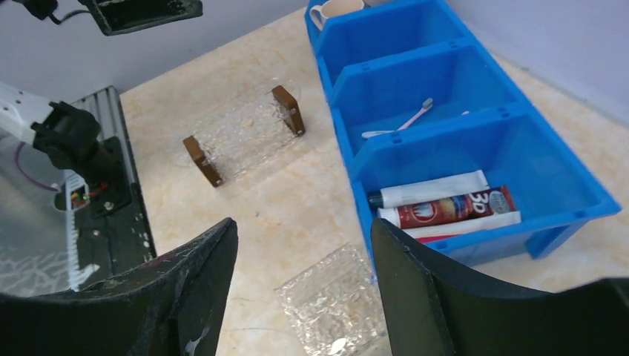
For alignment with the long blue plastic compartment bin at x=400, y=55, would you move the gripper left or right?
Right.
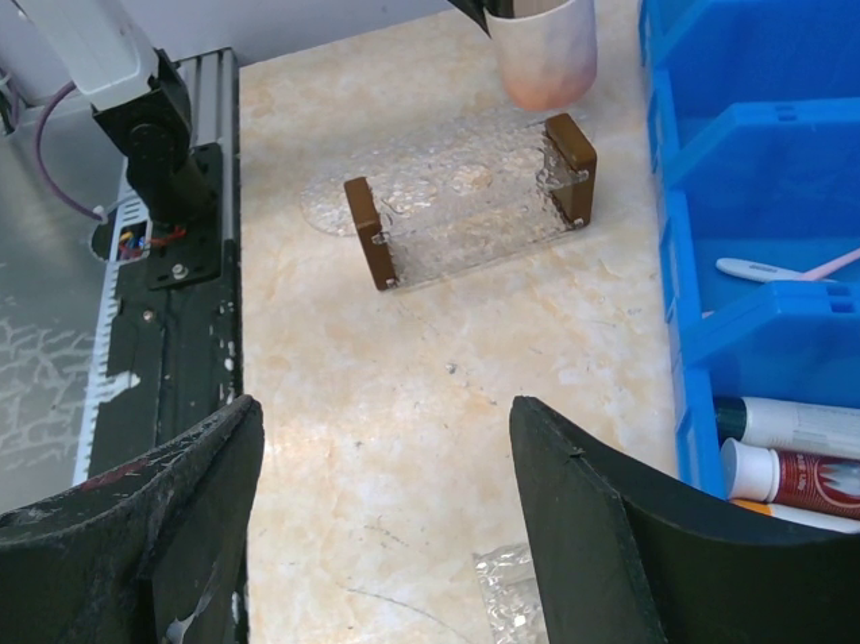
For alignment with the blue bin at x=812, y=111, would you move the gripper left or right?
Right.
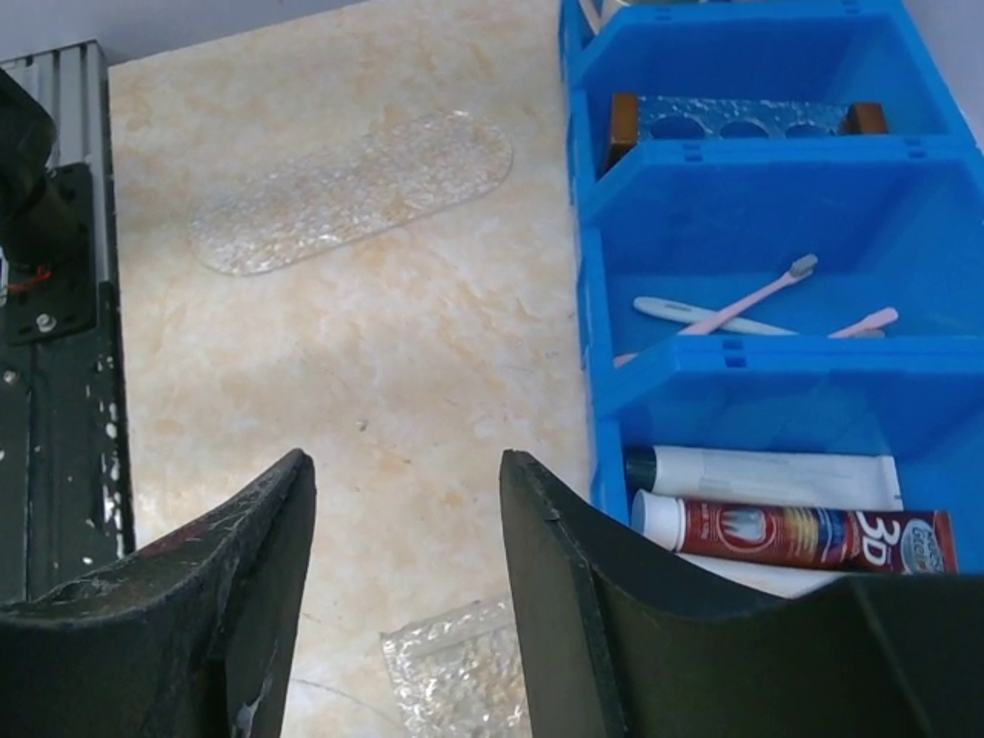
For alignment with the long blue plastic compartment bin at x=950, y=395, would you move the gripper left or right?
Right.
